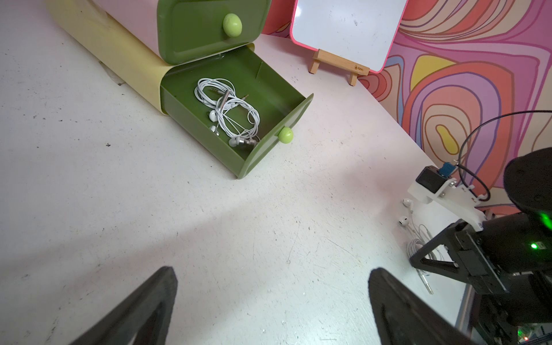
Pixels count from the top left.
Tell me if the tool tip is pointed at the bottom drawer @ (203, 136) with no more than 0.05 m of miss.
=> no
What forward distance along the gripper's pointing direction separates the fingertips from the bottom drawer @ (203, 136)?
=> 6.6 in
